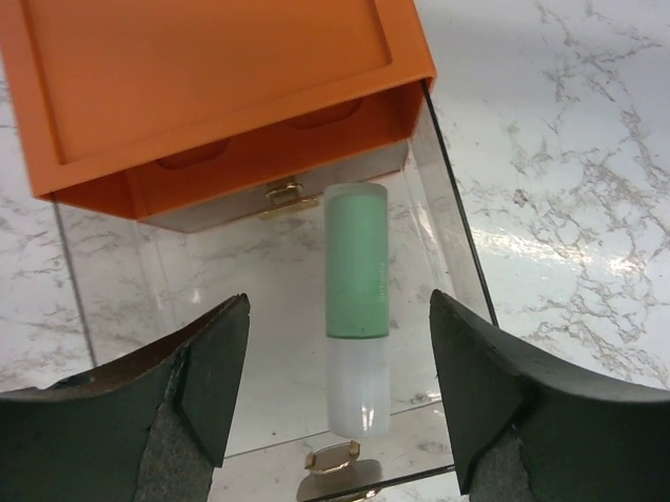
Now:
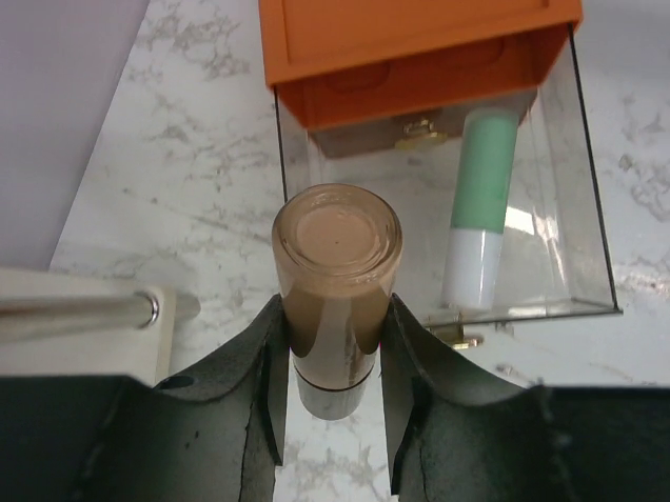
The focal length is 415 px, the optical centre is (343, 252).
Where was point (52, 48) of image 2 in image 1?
out of view
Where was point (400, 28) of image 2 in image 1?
[208, 104]
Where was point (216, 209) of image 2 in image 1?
[60, 311]
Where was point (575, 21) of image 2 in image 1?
[429, 78]
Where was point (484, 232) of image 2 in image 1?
[364, 340]
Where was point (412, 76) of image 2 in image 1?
[258, 141]
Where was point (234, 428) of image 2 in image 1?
on the gripper
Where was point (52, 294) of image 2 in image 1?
out of view
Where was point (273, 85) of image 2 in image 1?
[48, 195]
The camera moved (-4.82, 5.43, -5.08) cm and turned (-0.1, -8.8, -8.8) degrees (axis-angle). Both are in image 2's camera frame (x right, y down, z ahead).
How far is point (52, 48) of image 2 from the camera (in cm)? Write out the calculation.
Same point in image 1: out of view, so can't triangulate
Depth ≈ 35.8 cm
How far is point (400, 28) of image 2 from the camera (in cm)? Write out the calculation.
Same point in image 1: (208, 104)
Lens distortion: small
Corrected for the turn = (208, 104) rotated by (0.1, 8.8, 8.8) degrees = (298, 94)
Disparity in x = 298 − 400 = -102 px
Pixels from centre = 298 − 343 = -45 px
Depth = (focal length × move right − pixels from centre × move ahead) ÷ disparity = (415 × (-4.82) − (-45) × (-5.08)) ÷ (-102) = (-2000.3 − 228.6) ÷ (-102) = -2228.9 ÷ (-102) = 21.9 cm
